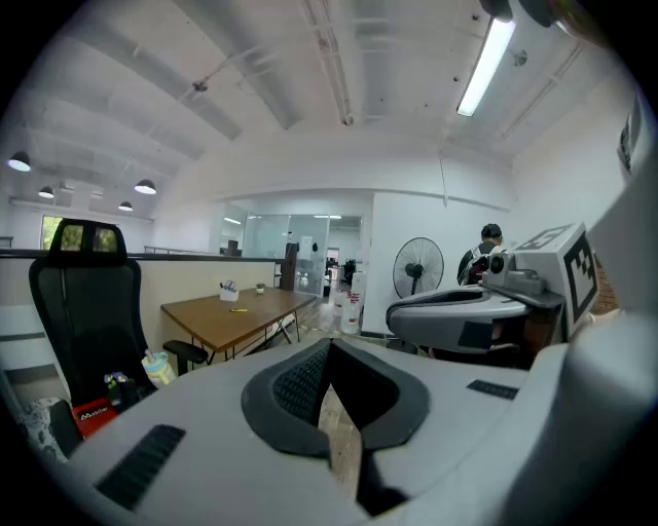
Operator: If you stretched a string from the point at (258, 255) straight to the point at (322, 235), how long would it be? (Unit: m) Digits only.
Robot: 2.14
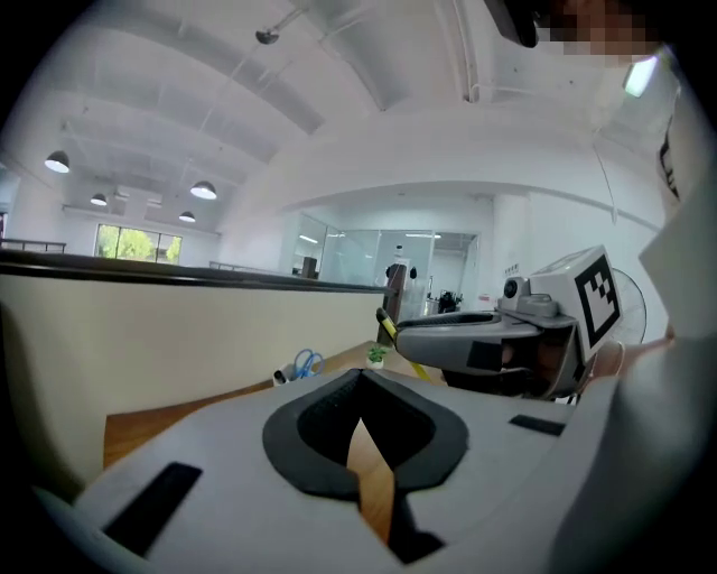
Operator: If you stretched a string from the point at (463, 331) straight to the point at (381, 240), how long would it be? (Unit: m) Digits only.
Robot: 3.91
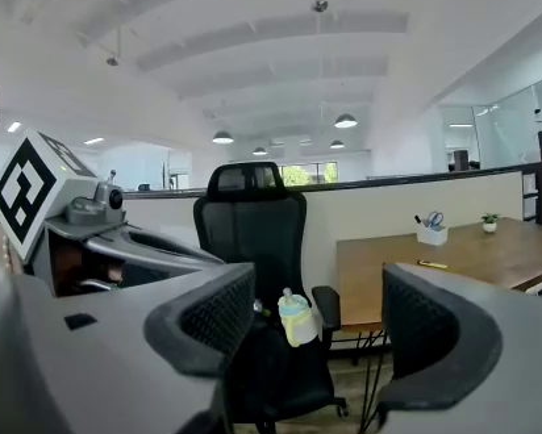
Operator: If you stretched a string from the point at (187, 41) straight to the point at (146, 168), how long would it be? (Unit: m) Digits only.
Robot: 3.79
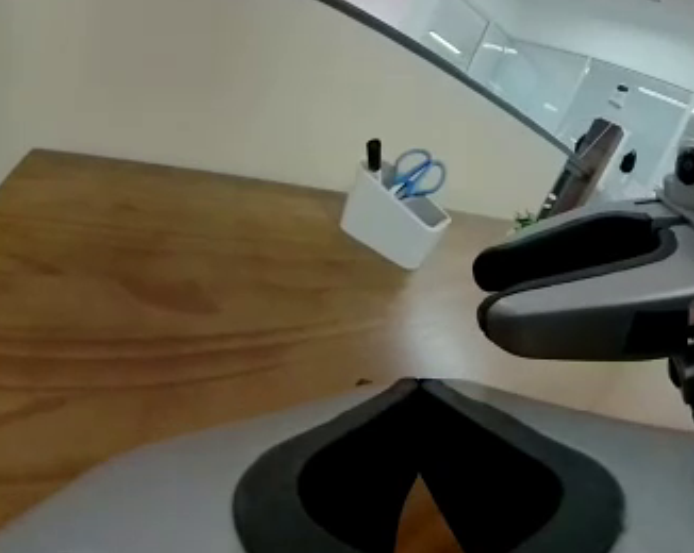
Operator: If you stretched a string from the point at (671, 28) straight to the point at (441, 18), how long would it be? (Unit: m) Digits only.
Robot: 2.45
